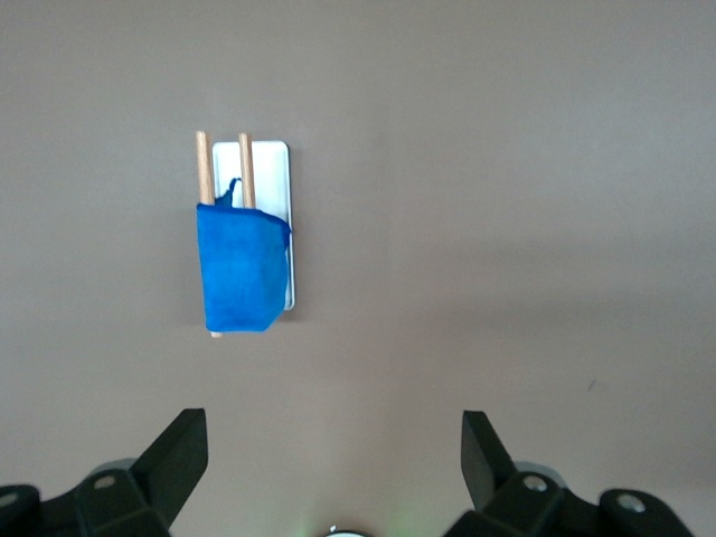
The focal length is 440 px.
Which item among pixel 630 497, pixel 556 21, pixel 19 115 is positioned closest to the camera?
pixel 630 497

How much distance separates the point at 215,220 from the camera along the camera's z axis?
50.2cm

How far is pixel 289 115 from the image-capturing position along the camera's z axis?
1.996ft

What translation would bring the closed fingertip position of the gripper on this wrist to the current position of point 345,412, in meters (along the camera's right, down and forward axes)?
(-0.015, 0.155, 0.513)

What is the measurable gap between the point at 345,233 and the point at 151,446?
52.1cm

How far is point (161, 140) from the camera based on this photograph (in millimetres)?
621

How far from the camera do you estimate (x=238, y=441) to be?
0.69 metres

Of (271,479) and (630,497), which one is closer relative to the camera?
(630,497)

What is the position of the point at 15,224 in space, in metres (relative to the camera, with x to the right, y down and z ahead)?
(-0.523, -0.074, 0.649)

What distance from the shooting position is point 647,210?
0.61m

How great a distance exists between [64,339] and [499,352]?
676 mm

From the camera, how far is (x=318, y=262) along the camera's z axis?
0.64 m

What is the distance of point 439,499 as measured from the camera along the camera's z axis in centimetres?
69.5

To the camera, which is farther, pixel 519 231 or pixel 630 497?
pixel 519 231

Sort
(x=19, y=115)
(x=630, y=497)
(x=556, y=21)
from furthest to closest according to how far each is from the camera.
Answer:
1. (x=19, y=115)
2. (x=556, y=21)
3. (x=630, y=497)

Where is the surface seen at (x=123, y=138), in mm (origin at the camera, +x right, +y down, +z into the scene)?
(-344, -196, 623)

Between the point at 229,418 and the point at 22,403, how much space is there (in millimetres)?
340

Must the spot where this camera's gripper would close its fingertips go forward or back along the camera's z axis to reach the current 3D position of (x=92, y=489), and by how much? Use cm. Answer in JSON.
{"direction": "back", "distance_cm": 6.2}

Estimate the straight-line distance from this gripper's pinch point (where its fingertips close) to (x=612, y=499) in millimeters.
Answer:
95

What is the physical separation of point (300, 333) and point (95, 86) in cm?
46.1

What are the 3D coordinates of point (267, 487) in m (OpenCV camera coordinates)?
(-0.153, 0.349, 0.704)

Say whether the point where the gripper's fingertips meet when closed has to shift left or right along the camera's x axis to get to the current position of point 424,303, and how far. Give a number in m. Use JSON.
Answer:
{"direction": "right", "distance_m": 0.104}

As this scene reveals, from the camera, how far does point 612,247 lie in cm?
61.9

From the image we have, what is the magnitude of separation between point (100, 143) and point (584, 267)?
726 millimetres

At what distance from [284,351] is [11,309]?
0.43 metres

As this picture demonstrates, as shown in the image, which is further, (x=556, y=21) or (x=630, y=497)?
(x=556, y=21)

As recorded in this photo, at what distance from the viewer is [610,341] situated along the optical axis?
2.106 feet
